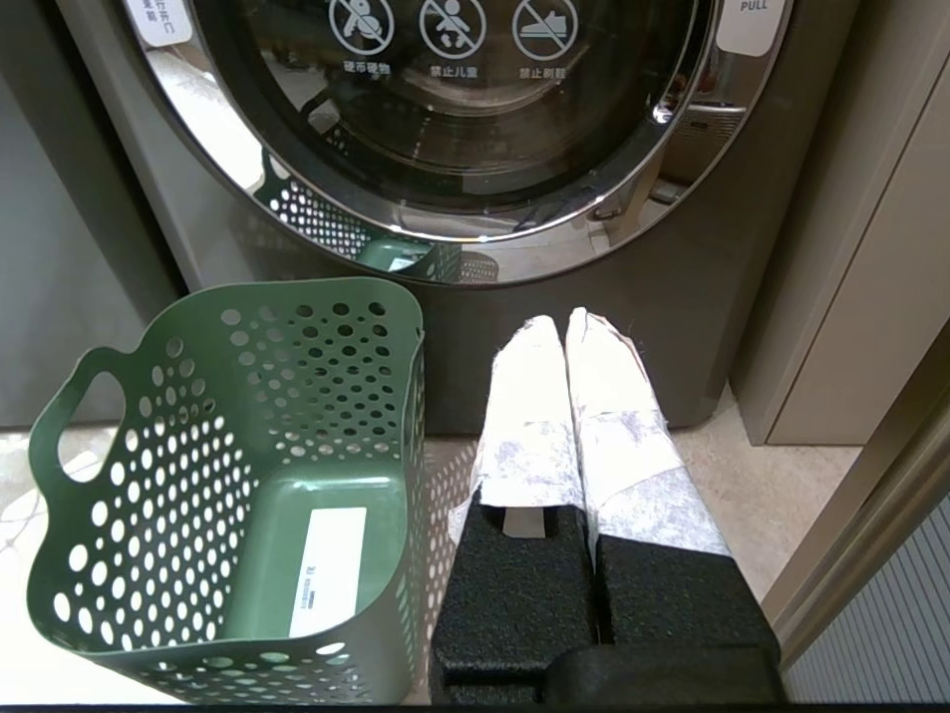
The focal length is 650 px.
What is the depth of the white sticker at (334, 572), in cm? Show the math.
Real size ≈ 7.1 cm
Edge pixels: (301, 568), (358, 576)
Size in the image = sqrt((358 - 301)^2 + (576 - 568)^2) = 58 px
Distance from the camera = focal length * real size / size in the image = 650 * 7.1 / 58 = 79.6 cm
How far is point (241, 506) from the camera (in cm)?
78.5
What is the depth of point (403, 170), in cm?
60.9
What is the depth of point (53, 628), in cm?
44.8
